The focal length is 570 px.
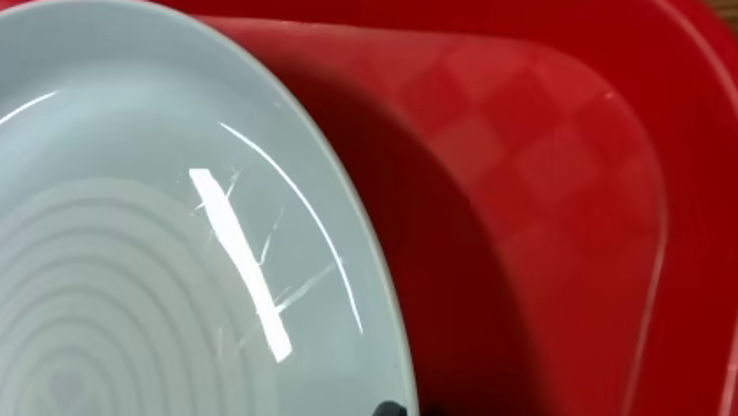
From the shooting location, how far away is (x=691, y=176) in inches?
3.44

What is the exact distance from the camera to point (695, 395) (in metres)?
0.077

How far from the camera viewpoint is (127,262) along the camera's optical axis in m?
0.135

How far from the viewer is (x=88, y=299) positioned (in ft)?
0.453

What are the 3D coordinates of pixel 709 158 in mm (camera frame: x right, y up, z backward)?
(52, 8, -84)

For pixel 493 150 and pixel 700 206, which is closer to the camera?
pixel 700 206

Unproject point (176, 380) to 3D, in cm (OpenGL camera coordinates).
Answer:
(-4.1, -3.7, -12.5)

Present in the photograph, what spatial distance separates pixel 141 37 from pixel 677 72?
108 mm

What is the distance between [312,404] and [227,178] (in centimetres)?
5.1

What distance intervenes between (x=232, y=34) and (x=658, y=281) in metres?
0.106

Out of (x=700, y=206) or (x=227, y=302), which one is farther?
(x=227, y=302)

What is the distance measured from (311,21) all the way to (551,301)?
0.079 m

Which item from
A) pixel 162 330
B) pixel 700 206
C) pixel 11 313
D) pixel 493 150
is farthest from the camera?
pixel 11 313

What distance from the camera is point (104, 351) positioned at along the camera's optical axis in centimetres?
13.4

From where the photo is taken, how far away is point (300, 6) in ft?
0.413

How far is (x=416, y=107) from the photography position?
115mm

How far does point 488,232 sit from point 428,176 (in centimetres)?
1.6

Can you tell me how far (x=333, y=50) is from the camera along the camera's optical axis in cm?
12.5

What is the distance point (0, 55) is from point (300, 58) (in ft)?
0.253

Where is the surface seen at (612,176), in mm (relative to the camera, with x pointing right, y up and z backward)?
(43, 6, -97)

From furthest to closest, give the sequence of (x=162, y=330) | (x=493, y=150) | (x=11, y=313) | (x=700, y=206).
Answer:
(x=11, y=313), (x=162, y=330), (x=493, y=150), (x=700, y=206)

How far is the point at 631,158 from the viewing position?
9.6cm

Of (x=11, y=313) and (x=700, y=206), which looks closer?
(x=700, y=206)
